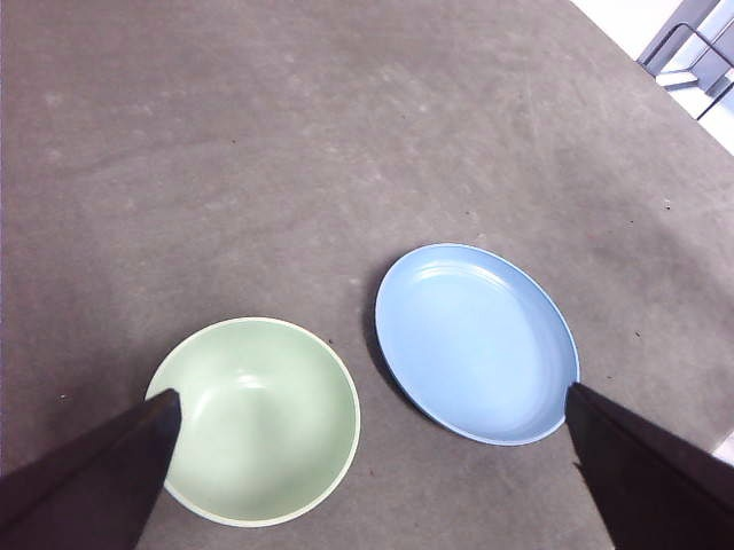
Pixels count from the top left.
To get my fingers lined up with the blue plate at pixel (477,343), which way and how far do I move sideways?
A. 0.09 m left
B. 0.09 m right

B

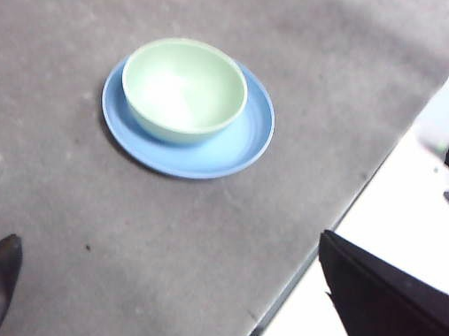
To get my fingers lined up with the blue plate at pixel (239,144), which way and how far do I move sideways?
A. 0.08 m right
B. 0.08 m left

A

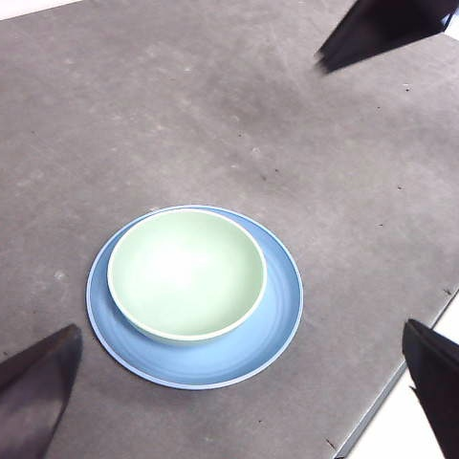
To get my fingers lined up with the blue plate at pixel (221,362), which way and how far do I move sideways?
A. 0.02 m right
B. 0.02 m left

B

